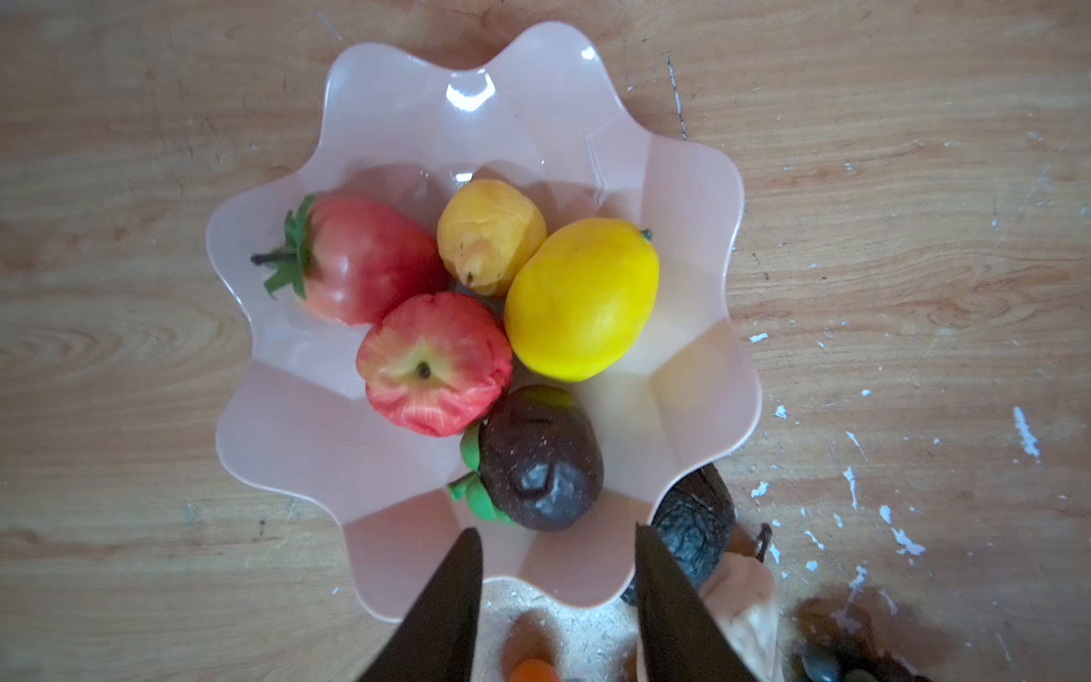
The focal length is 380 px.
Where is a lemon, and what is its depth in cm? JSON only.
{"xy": [581, 296], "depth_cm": 16.2}
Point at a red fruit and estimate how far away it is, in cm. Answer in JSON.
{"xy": [433, 358], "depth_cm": 16.4}
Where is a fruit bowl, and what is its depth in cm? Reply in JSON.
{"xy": [528, 119], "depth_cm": 19.3}
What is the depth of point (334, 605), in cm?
23.5
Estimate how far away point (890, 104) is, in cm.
22.9
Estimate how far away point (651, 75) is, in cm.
23.5
